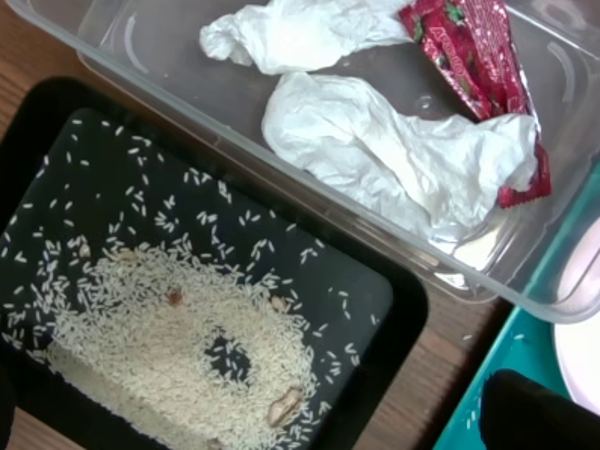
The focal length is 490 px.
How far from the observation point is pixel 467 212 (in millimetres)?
292

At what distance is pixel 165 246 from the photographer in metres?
0.317

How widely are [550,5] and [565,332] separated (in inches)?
8.00

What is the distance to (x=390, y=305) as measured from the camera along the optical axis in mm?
325

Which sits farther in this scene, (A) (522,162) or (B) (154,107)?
(B) (154,107)

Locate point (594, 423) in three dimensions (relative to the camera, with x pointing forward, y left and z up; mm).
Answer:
(76, -42, -29)

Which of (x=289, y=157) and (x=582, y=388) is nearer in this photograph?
(x=289, y=157)

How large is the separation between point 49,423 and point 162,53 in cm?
24.3

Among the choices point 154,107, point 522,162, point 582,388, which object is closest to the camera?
point 522,162

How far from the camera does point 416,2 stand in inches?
11.33

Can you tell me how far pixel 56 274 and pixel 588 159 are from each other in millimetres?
350

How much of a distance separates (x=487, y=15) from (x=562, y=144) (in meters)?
0.098

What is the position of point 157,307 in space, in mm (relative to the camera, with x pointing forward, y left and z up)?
(316, 93, -54)

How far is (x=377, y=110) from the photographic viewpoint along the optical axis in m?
0.300

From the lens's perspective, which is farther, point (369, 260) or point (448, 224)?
point (369, 260)

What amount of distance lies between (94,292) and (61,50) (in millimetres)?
165

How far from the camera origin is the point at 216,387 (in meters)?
0.317

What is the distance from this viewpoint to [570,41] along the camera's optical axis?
324mm

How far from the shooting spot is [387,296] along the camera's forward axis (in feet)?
1.066

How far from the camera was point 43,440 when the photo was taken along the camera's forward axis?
0.314m

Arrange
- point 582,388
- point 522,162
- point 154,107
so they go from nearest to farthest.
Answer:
point 522,162
point 154,107
point 582,388

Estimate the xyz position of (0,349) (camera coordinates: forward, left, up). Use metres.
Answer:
(0.311, 0.200, -0.084)

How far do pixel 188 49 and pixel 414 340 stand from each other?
232mm
